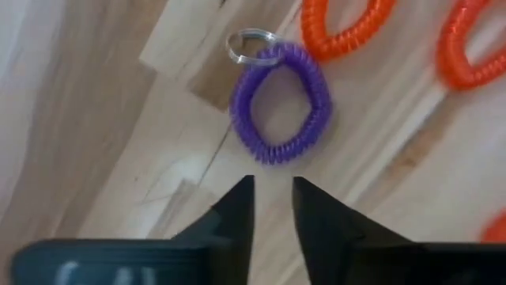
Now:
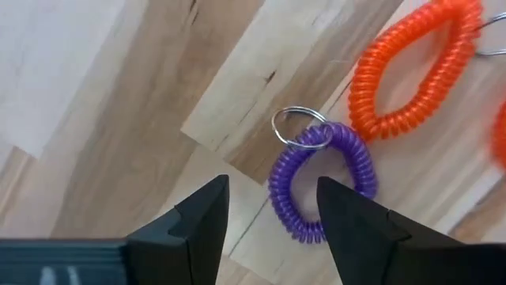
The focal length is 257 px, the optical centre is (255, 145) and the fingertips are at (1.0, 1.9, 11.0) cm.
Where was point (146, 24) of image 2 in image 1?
out of view
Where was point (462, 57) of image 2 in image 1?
out of view
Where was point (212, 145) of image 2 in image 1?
[172, 73]
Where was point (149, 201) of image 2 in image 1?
[117, 132]
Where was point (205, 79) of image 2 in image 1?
[158, 5]
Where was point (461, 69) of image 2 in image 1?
out of view
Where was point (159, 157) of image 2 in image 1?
[121, 88]
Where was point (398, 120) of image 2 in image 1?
[347, 37]
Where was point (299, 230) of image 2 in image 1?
[261, 152]
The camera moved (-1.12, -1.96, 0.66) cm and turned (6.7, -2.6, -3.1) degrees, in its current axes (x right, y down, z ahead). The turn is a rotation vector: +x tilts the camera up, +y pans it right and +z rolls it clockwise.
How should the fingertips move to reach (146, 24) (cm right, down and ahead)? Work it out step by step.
In image 1: out of view, so can't triangulate
Depth by eye ≈ 9.7 cm
Right of the camera = (x - centre x) * depth / focal length = (146 - 255) * 9.7 / 257 = -4.1 cm
Down from the camera = (y - centre y) * depth / focal length = (24 - 145) * 9.7 / 257 = -4.6 cm
Offset = (right, down, depth) - fingertips = (-4.1, -4.6, 9.7) - (1.0, 1.9, 11.0) = (-5.1, -6.5, -1.3) cm
Between the fingers? no
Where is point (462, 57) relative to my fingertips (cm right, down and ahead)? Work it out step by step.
In image 1: out of view, so can't triangulate
Depth by eye ≈ 9.4 cm
Right of the camera = (x - centre x) * depth / focal length = (462 - 255) * 9.4 / 257 = 7.6 cm
Down from the camera = (y - centre y) * depth / focal length = (57 - 145) * 9.4 / 257 = -3.2 cm
Offset = (right, down, depth) - fingertips = (7.6, -3.2, 9.4) - (1.0, 1.9, 11.0) = (6.6, -5.1, -1.6) cm
Between the fingers? no
